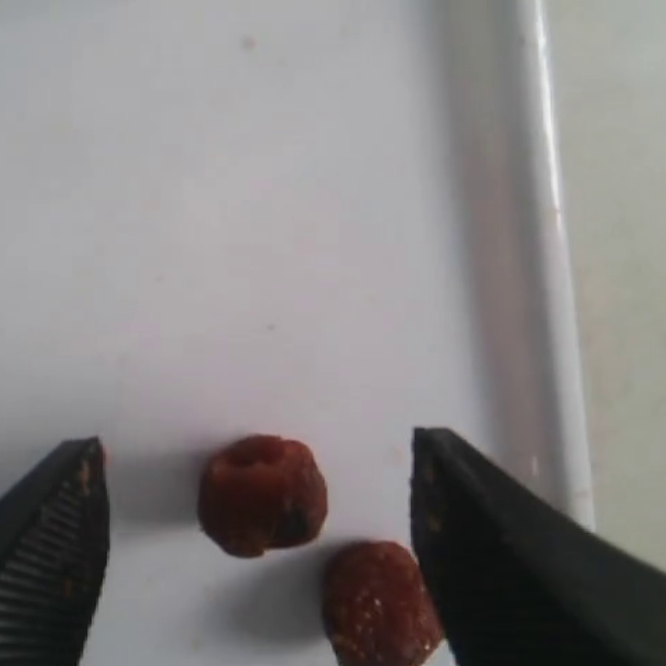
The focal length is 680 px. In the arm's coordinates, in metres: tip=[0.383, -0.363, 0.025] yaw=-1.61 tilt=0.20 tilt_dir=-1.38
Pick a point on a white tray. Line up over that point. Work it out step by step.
White tray: pixel (168, 228)
Where the gripper would land: (224, 397)
Error right in the image: about -0.012 m
Error up in the image: about 0.039 m
Image right, in the arm's axes = (cos(yaw), sin(yaw)) = (cos(-1.61), sin(-1.61)) = (-0.039, -0.999)
Image up, in the arm's axes = (-sin(yaw), cos(yaw)) = (0.999, -0.039)
Move = error right * image right + error up * image up = -0.012 * (-0.039, -0.999) + 0.039 * (0.999, -0.039) = (0.039, 0.010) m
New position = tip + move = (0.383, -0.363) + (0.039, 0.010) = (0.422, -0.353) m
Length of the move = sqrt(0.039^2 + 0.010^2) = 0.040 m
Lined up to begin with (within 0.02 m)? 0.040 >= 0.02, so no
